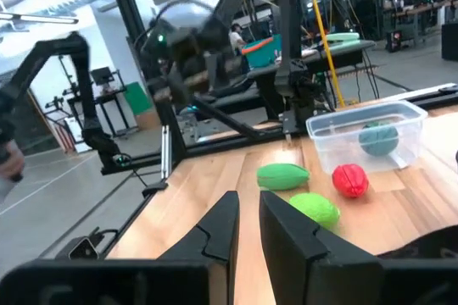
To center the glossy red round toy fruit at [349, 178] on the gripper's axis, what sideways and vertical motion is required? Right by 0.167 meters; down by 0.115 meters
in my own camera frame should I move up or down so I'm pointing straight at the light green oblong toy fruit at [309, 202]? Down
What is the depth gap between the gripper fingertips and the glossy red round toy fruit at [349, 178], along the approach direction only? ~0.262 meters
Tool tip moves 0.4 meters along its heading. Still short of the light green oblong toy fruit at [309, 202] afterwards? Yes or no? No
